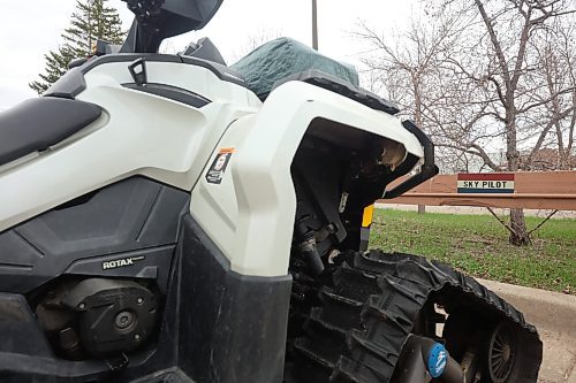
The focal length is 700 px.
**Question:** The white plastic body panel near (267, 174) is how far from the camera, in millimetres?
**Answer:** 1932 millimetres.

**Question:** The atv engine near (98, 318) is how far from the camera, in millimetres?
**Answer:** 2051 millimetres.

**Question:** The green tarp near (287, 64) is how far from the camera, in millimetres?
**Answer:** 2741 millimetres.

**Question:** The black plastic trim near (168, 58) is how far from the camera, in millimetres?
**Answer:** 2363 millimetres.

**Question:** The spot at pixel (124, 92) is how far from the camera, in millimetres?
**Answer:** 2225 millimetres.

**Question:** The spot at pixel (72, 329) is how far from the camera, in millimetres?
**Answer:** 2083 millimetres.

